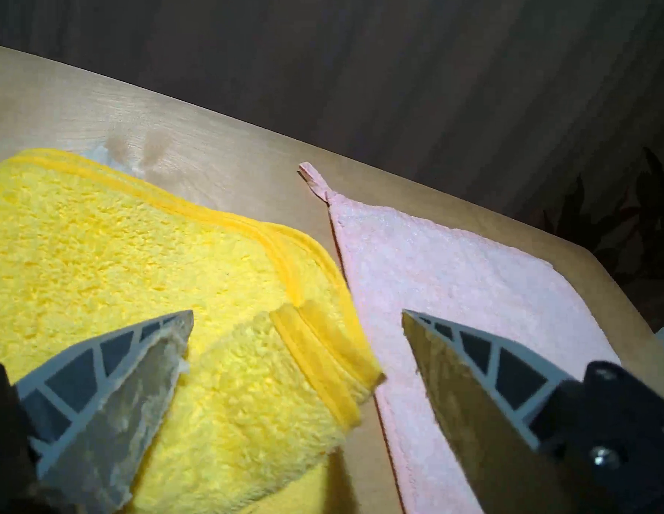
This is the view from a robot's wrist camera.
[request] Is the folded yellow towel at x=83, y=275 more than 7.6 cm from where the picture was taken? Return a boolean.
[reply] True
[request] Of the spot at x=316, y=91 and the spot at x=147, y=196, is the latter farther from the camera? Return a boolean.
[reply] False
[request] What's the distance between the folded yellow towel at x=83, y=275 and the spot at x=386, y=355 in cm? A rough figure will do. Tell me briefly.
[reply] Just about 18 cm.
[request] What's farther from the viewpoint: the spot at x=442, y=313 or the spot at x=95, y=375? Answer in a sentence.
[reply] It's the spot at x=442, y=313.
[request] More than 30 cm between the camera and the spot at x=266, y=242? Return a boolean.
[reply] False
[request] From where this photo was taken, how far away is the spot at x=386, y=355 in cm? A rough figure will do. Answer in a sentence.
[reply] The camera is 23 cm from the spot at x=386, y=355.
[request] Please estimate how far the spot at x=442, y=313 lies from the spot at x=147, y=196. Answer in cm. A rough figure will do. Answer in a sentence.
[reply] The distance is about 23 cm.
